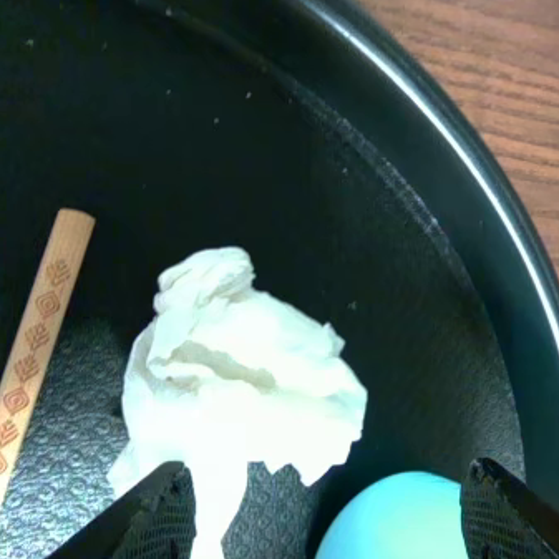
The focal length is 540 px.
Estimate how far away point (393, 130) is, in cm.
14.8
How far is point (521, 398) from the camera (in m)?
0.18
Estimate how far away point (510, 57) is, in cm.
18.0
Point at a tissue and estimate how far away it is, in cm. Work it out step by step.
Location: (243, 390)
Edge pixels: (127, 490), (305, 316)
Span in pixels = √((305 − 127)² + (490 − 316)²) = 249 px
Physical span ≈ 5.3 cm
Depth = focal length × physical span / span in pixels = 540 × 5.3 / 249 = 11.5 cm
